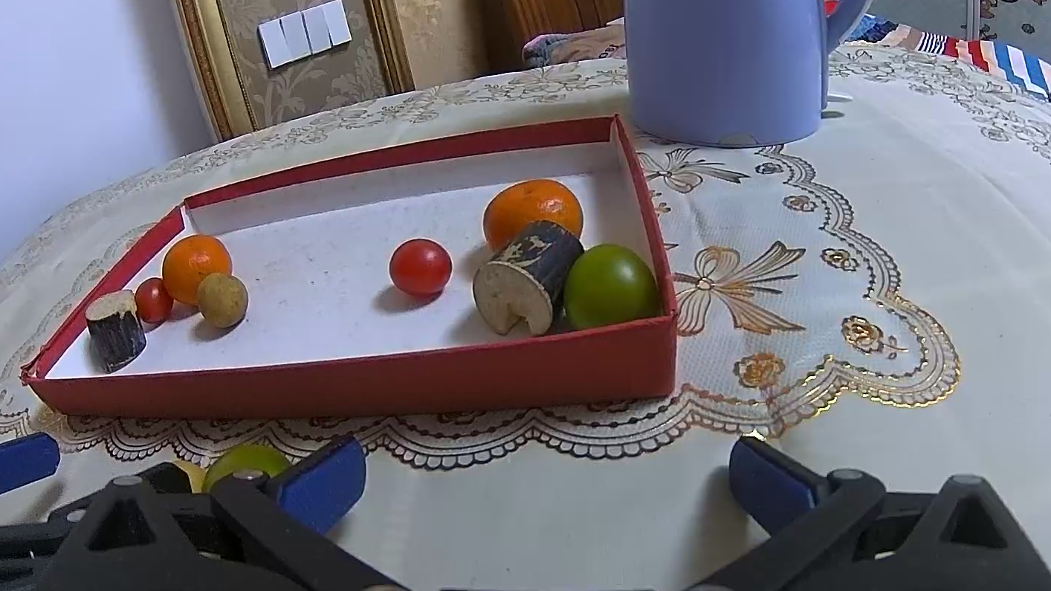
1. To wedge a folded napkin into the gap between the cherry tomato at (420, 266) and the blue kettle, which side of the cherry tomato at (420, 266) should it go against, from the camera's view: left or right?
right
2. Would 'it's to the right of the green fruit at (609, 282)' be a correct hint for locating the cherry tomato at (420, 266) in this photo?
no
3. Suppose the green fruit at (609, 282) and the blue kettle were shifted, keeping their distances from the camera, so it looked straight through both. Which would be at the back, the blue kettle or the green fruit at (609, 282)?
the blue kettle
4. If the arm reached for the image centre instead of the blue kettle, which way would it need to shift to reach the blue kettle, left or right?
right
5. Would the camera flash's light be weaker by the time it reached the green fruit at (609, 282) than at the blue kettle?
no
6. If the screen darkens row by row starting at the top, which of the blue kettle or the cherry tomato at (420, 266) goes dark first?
the blue kettle
